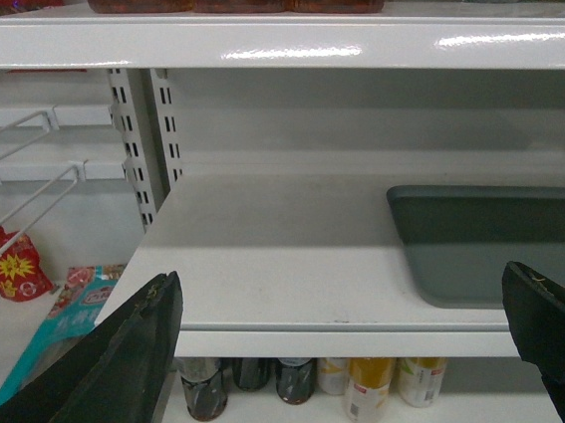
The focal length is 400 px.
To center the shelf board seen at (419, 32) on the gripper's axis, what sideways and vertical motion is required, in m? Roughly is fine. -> Go 0.06 meters to the right and 0.03 meters up.
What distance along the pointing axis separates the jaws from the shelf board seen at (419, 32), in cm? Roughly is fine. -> Around 18 centimeters to go.
